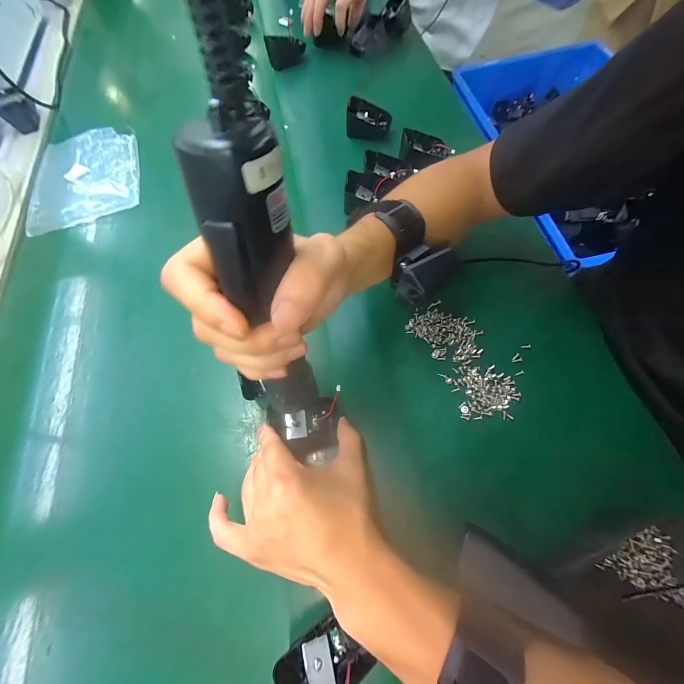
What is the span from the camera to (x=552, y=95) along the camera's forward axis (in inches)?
32.67

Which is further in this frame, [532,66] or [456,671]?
[532,66]

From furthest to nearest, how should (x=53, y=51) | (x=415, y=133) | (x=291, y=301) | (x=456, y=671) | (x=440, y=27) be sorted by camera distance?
(x=440, y=27) → (x=53, y=51) → (x=415, y=133) → (x=456, y=671) → (x=291, y=301)

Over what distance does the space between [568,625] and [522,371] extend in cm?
20.4

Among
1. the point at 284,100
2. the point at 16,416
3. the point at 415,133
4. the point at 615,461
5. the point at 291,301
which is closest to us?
the point at 291,301

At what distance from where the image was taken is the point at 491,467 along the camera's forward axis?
27.7cm

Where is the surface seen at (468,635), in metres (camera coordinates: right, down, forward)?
(0.072, 0.168, 0.172)

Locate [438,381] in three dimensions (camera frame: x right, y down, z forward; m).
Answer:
(0.101, 0.041, 0.313)

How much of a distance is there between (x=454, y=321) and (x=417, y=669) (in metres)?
0.279

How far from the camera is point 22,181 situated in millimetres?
456

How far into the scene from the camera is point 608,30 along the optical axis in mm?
1497

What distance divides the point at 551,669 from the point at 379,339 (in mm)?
256

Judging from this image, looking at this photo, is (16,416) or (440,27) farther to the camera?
(440,27)

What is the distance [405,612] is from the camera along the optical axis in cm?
18.1

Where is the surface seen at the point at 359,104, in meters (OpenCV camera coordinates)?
(0.025, -0.350, 0.443)

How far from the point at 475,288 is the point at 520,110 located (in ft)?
2.602

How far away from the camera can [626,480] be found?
0.255 meters

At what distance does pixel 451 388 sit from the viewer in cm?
31.0

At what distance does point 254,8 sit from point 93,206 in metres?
0.576

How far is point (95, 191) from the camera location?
44.4 cm

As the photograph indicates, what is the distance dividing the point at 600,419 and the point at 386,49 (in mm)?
683

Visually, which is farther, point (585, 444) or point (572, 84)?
point (572, 84)

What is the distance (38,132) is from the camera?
0.516m
